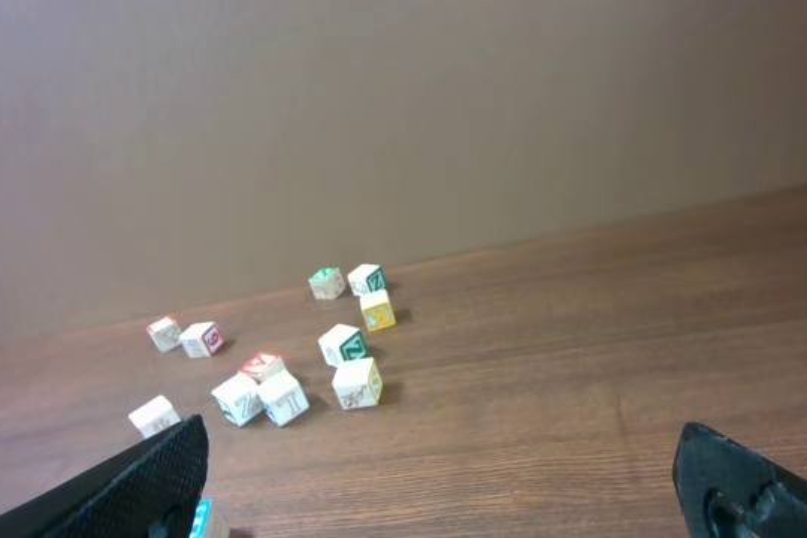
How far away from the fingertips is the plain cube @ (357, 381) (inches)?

12.0 inches.

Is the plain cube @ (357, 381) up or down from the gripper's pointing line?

Down.

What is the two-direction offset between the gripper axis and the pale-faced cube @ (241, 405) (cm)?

Left by 17.1 centimeters, then down by 20.6 centimeters.

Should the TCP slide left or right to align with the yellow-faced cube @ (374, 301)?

Left.

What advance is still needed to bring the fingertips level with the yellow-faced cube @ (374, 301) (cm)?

37.6 centimeters.

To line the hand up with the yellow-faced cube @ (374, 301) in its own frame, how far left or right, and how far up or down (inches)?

Left by 2.8 inches, then down by 6.7 inches.

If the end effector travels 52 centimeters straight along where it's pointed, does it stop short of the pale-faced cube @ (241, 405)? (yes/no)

No.

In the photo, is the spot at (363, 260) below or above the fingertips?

Above.

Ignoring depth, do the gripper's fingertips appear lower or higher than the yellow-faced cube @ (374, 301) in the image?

Lower.

